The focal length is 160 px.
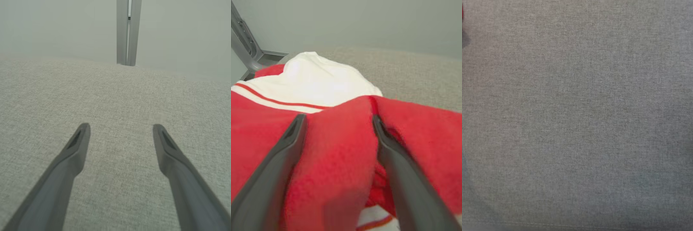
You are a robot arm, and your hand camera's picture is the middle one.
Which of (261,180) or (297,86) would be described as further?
(297,86)

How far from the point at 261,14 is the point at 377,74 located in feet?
1.962

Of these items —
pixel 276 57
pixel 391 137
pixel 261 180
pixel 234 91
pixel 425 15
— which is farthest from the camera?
pixel 276 57

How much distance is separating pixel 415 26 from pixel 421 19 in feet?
0.078

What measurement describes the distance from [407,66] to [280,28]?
0.577m

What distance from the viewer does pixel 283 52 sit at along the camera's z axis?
27.25 inches

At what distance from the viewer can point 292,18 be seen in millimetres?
542

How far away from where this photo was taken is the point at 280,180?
0.067m

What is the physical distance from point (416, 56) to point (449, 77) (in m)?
0.056

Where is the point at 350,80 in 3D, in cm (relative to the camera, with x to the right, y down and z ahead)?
(0.4, -4.1, 18.3)

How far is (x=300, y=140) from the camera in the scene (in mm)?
89

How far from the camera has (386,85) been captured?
20.4 centimetres

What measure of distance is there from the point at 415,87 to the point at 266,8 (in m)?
0.616

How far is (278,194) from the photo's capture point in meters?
0.066

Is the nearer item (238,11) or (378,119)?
(378,119)

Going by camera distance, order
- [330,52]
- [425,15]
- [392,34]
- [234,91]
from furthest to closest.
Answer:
[392,34] > [425,15] > [330,52] > [234,91]

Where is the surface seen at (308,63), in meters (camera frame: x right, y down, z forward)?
(-0.049, -0.068, 0.197)

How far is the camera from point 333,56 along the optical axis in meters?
0.253

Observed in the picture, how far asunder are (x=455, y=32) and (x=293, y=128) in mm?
552

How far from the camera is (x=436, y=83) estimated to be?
0.203m

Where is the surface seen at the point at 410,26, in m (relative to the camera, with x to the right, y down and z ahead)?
(0.189, -0.265, 0.468)

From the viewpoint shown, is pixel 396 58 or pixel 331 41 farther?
pixel 331 41

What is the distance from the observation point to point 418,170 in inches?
2.78
